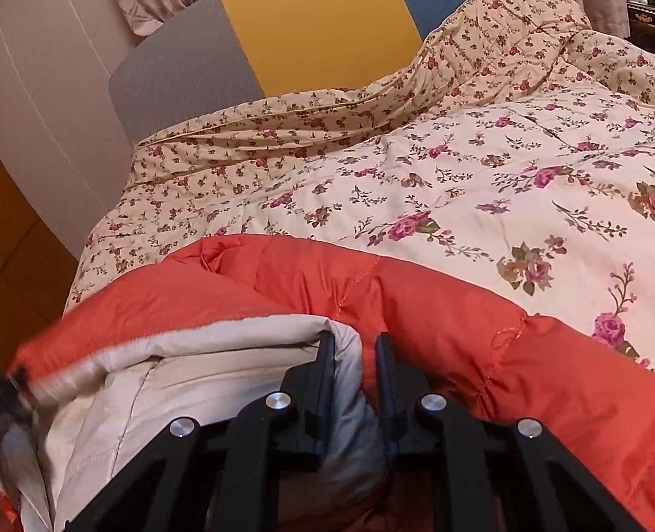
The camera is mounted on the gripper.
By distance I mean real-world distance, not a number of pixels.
Euclidean distance the spot at column 606, row 325 to the spot at column 262, row 15: 31 in
the spot at column 272, row 403 range from camera: 3 in
depth order the spot at column 143, row 303 vs the spot at column 539, row 434 - farther: The spot at column 143, row 303
measured depth of the spot at column 606, row 325: 4 in
direct distance the spot at column 272, row 403–the spot at column 507, row 324: 3 in
less depth (the spot at column 511, row 201 vs the spot at column 262, row 15): The spot at column 511, row 201
